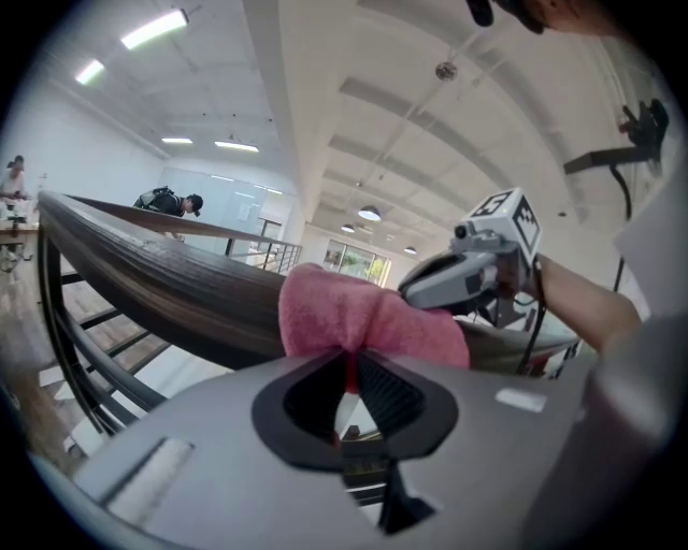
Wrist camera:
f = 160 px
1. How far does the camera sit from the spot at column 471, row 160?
I'd estimate 241 centimeters.
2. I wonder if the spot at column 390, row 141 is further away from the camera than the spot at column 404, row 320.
Yes
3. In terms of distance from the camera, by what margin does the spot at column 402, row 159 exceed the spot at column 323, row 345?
Just about 314 centimeters.
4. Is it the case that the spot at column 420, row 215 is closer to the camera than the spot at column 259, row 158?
No
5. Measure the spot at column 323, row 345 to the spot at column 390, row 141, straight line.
The distance is about 390 centimeters.
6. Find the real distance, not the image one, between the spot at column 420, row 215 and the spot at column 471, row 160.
approx 280 centimeters
